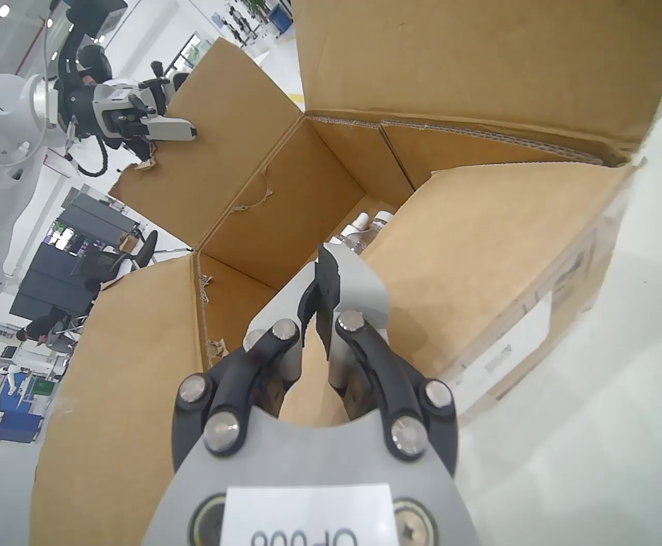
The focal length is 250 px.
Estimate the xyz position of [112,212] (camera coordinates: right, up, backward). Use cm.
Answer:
(-361.6, 88.6, -419.7)

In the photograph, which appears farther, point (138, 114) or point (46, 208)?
point (46, 208)

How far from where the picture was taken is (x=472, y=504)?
168 millimetres

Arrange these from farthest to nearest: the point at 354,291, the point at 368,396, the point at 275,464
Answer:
the point at 354,291 > the point at 368,396 > the point at 275,464

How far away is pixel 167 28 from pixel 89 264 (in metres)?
5.515

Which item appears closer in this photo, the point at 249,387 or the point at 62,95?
the point at 249,387

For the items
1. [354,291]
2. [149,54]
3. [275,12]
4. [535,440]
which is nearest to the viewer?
[354,291]

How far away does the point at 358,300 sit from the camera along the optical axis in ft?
0.302

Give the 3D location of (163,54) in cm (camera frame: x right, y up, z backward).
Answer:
(-326.2, 435.7, -484.1)

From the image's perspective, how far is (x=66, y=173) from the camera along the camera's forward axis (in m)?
4.326

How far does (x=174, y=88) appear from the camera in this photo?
31.8cm

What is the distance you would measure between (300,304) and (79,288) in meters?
5.415

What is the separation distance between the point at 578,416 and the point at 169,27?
24.401 ft

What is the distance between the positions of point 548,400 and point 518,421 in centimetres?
2.7

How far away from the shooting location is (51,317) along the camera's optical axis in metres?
3.744

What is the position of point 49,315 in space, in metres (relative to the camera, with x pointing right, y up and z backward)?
(-4.320, -0.828, -3.717)

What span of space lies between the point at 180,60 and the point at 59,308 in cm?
519.8

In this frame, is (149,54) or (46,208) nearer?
(46,208)

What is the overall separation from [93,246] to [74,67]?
16.951 feet

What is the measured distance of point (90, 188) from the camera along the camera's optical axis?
4.493 meters

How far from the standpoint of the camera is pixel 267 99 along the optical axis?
296 mm

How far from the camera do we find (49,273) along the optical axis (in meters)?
3.561

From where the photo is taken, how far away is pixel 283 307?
3.86 inches
